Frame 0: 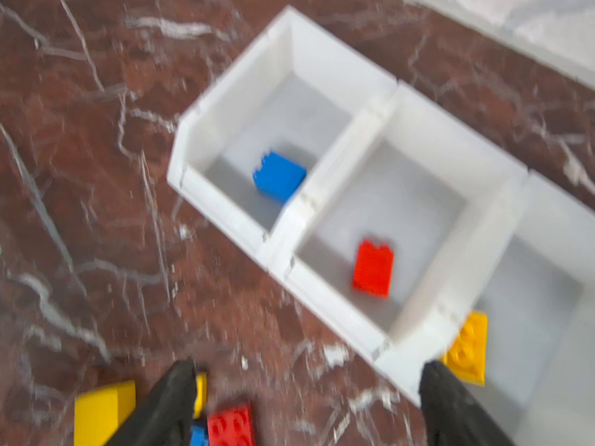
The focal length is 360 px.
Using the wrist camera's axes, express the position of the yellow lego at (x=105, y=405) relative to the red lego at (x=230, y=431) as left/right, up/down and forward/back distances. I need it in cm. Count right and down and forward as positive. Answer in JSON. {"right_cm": -9.3, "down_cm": -2.2, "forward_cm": -0.6}
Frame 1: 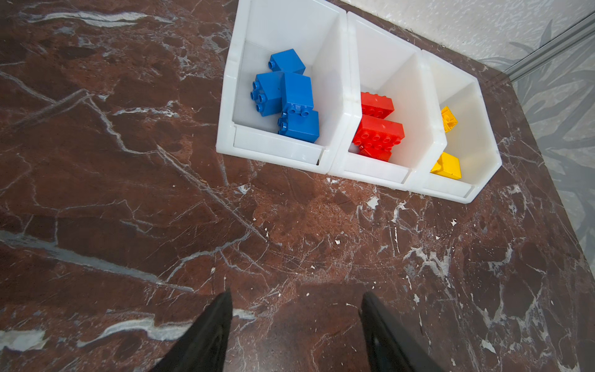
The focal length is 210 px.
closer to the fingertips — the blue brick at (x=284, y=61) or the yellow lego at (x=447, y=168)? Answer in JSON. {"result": "blue brick"}
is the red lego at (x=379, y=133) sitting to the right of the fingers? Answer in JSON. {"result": true}
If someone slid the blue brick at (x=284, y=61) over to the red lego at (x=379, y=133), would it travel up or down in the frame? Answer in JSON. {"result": "down"}
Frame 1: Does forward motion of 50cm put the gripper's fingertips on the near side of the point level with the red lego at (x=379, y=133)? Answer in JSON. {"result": false}
